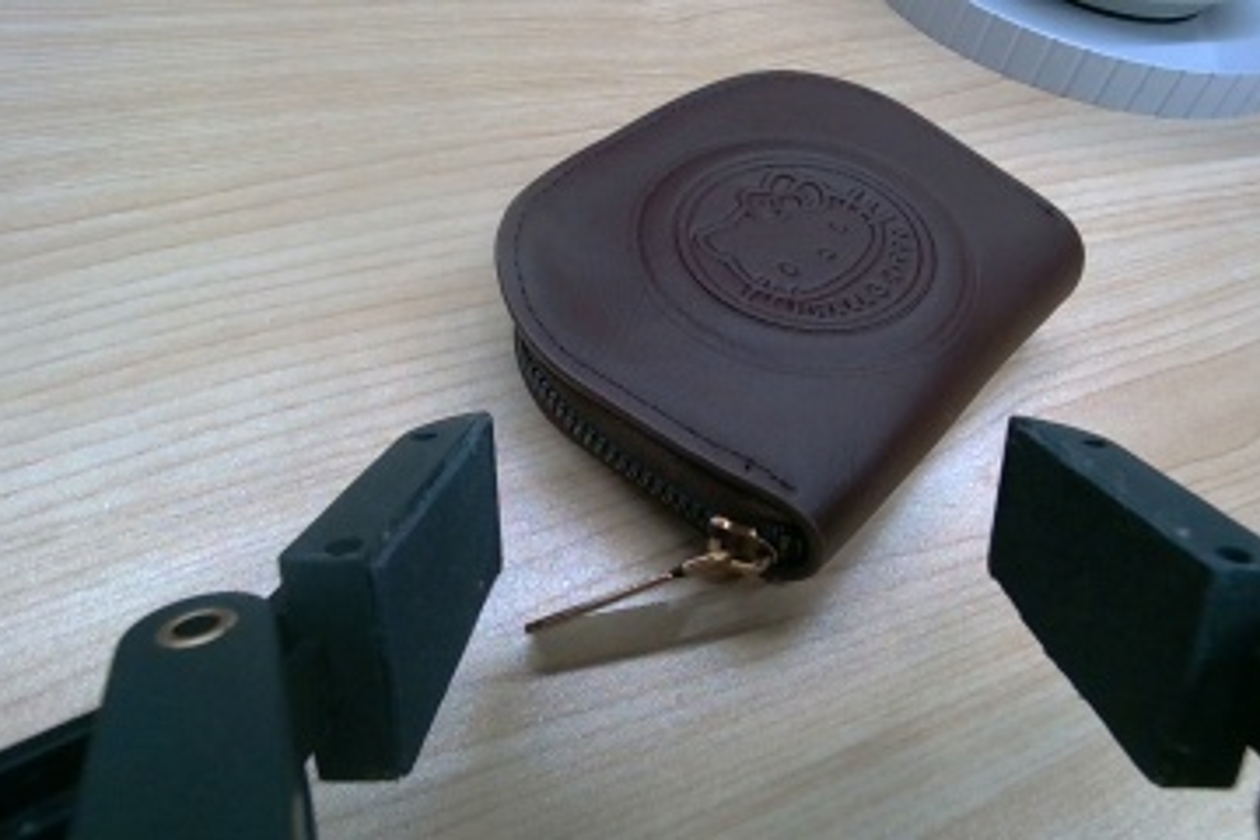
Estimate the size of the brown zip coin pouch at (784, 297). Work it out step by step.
Physical size ≈ 8.6 cm
Opposite edges: (606, 140), (939, 434)
Size in pixels = √((939 - 606)² + (434 - 140)²) = 444 px
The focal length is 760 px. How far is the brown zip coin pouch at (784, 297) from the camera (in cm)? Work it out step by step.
Distance from the camera = focal length · physical size / size in pixels = 760 · 8.6 / 444 = 14.7 cm
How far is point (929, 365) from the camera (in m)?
0.129
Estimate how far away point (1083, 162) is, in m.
0.221
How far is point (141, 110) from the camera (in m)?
0.182
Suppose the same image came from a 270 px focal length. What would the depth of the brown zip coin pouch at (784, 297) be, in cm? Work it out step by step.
Distance from the camera = focal length · physical size / size in pixels = 270 · 8.6 / 444 = 5.2 cm
